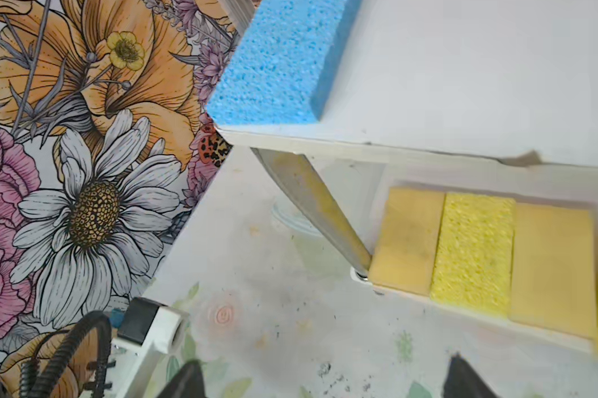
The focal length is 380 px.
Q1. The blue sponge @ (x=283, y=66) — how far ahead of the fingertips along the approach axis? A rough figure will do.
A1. It's 16 cm.

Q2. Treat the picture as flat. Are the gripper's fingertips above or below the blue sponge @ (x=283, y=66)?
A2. In the picture, the gripper's fingertips are below the blue sponge @ (x=283, y=66).

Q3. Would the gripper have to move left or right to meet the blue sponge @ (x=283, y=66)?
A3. From what I can see, left.

